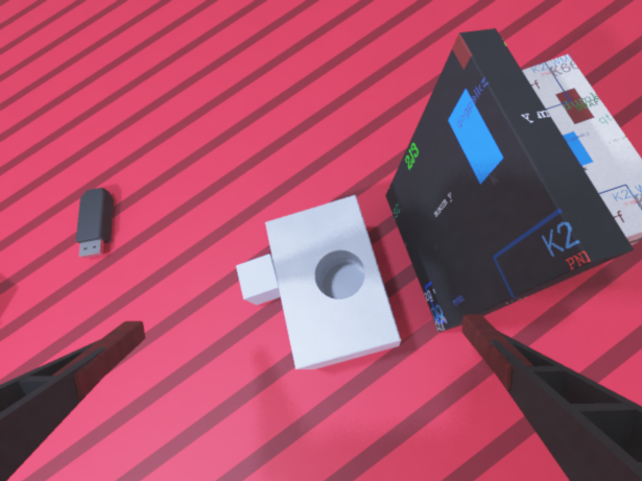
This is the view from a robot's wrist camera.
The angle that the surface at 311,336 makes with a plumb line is 90°.
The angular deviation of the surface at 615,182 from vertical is 90°.
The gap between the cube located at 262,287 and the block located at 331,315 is 0.6 centimetres.
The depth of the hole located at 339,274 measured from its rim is 2.2 centimetres.
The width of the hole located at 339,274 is 2.3 centimetres.
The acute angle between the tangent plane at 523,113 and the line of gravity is 75°.
